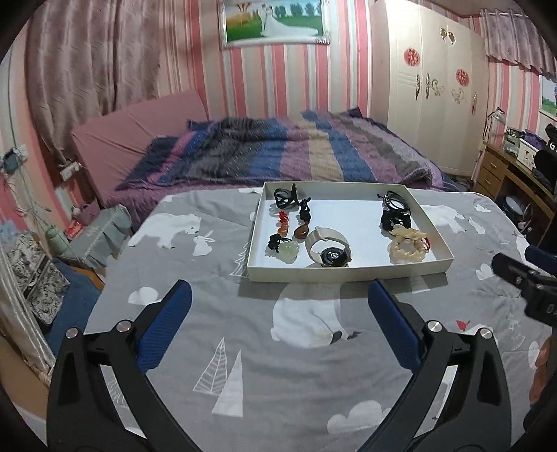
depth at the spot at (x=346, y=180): 1.031 metres
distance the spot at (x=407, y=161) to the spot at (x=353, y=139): 0.510 metres
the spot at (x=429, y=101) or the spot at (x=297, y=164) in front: The spot at (x=297, y=164)
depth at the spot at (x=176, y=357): 0.205 metres
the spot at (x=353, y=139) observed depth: 1.490 metres
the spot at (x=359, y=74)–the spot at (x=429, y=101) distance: 0.958 metres
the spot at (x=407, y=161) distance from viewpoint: 1.109 metres
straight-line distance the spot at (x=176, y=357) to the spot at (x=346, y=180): 1.023 metres
